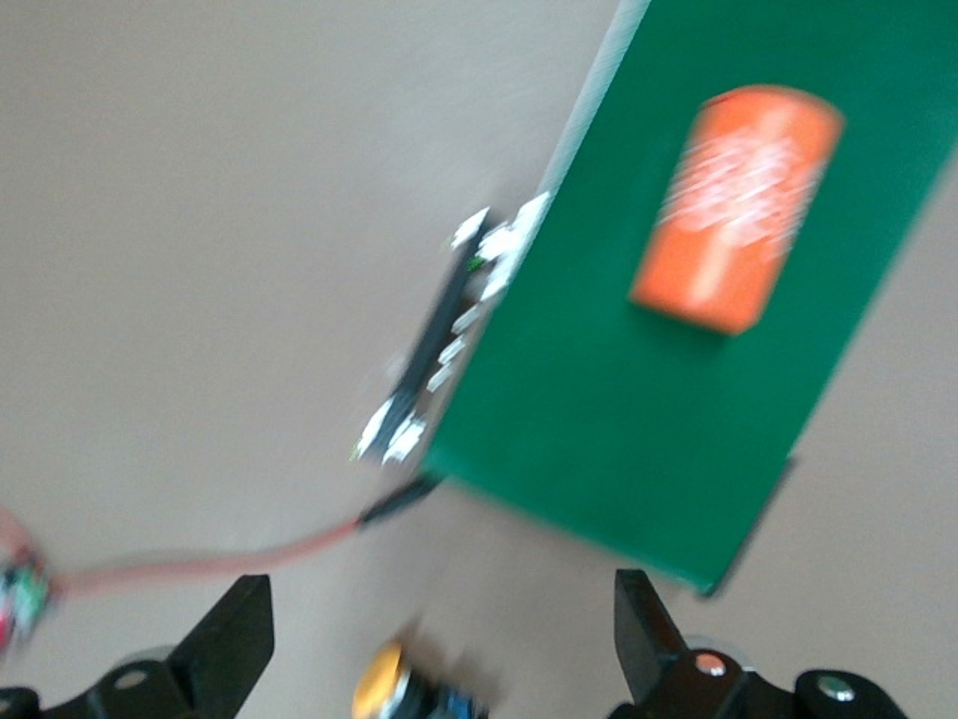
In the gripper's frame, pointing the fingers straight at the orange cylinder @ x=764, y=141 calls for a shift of 11.7 cm to the right and 14.2 cm up.
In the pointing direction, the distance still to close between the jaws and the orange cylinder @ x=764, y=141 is 6.8 cm.
